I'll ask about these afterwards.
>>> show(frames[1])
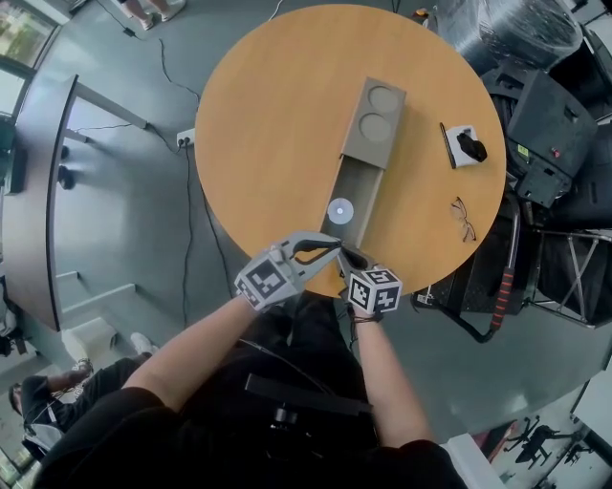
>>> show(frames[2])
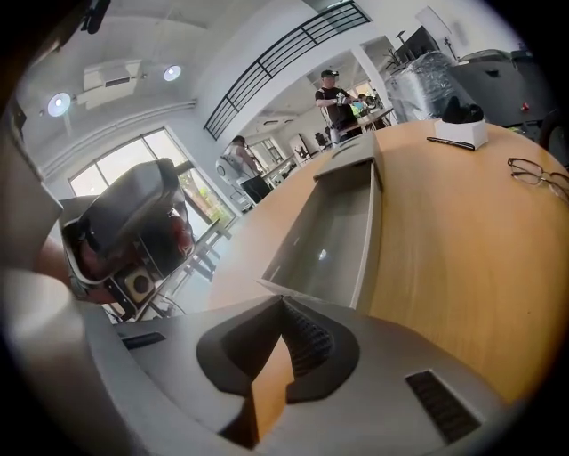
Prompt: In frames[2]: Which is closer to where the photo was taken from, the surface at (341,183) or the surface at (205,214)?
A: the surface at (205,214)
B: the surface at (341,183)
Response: B

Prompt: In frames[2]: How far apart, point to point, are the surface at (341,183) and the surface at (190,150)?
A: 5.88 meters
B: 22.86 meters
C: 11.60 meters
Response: A

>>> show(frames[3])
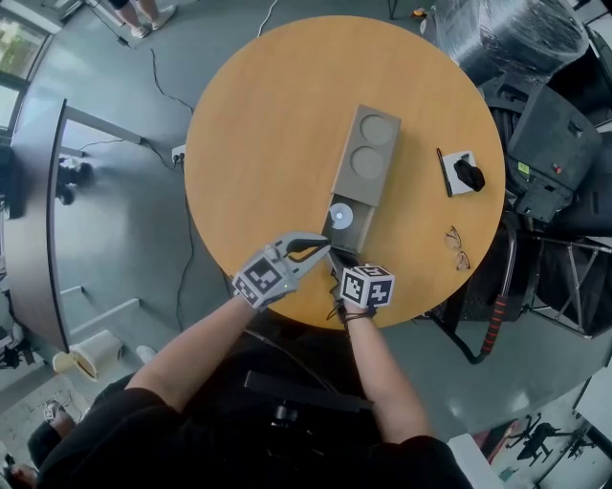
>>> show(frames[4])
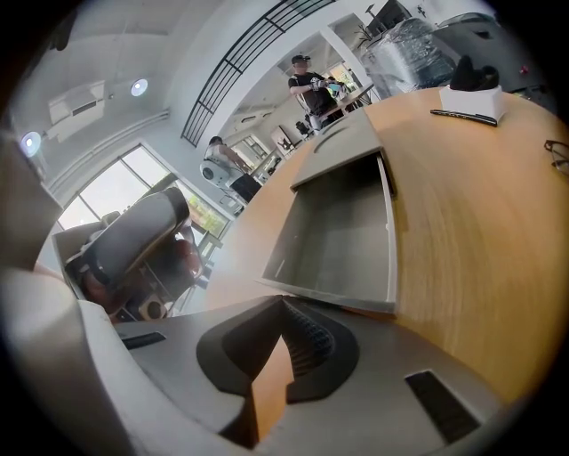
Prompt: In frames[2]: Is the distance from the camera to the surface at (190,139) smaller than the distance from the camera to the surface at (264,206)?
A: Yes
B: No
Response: B

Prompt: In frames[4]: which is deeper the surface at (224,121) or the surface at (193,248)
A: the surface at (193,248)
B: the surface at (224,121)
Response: B

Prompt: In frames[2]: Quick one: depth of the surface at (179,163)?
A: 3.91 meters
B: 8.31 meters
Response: A

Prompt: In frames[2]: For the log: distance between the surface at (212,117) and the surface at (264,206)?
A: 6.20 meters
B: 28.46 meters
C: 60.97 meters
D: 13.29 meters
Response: A

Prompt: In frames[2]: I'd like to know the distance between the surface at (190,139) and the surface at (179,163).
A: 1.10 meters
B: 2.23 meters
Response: A

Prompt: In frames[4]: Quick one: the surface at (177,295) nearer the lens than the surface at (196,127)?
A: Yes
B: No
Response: A

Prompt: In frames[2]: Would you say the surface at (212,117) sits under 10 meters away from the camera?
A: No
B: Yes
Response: B

